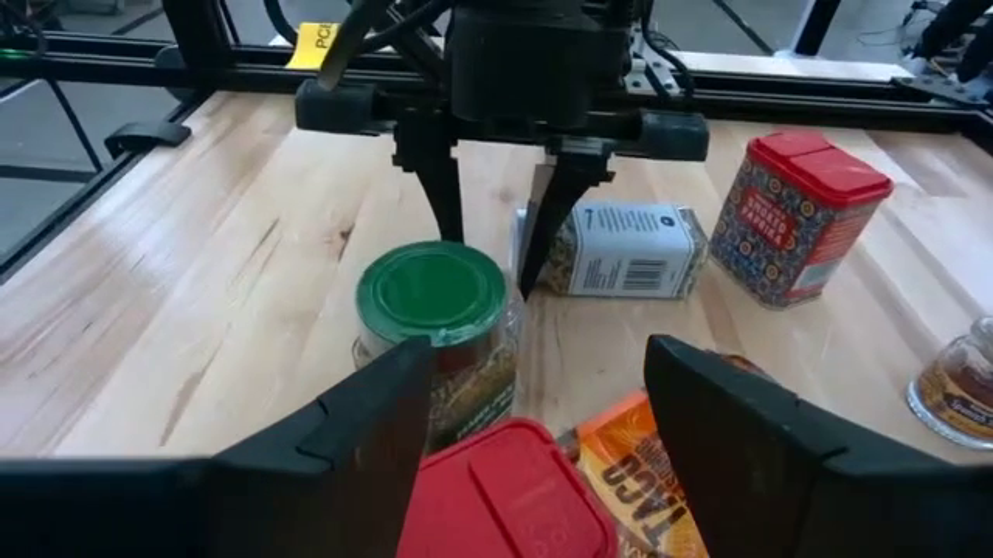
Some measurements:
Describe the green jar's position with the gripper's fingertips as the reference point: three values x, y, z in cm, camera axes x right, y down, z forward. (-2.8, -1.0, 3.4)
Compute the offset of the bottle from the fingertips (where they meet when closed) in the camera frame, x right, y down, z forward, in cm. (5.9, -3.2, 16.5)
